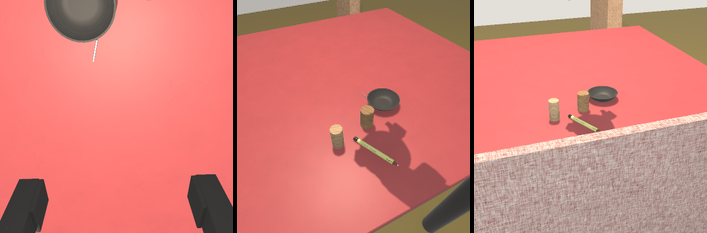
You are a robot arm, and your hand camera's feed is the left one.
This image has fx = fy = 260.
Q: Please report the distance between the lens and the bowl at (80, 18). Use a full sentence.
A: From where the picture was taken, the bowl at (80, 18) is about 39.3 cm away.
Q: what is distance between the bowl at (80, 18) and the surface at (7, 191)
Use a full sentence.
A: Taking depth into account, the bowl at (80, 18) and the surface at (7, 191) are 44.2 cm apart.
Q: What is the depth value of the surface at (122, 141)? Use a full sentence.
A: The camera is separated from the surface at (122, 141) by 51.6 cm.
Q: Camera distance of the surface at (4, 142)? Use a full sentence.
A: The surface at (4, 142) lies at roughly 53.1 cm from the camera.
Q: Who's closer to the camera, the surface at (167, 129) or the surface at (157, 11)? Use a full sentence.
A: Of the two, the surface at (167, 129) and the surface at (157, 11), the one nearest the camera is the surface at (157, 11).
